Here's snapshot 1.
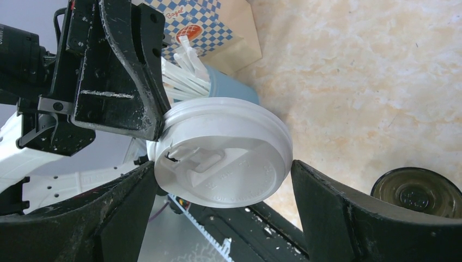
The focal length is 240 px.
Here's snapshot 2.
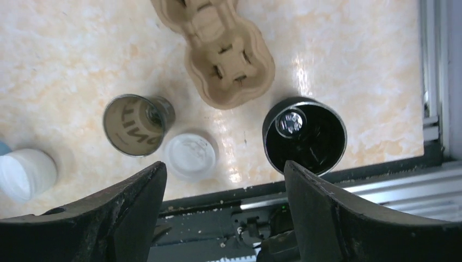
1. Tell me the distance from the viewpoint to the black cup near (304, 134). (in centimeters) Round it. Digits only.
34
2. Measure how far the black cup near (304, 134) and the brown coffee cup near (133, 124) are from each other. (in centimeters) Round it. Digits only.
27
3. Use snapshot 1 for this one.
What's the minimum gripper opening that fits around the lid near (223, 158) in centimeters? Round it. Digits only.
9
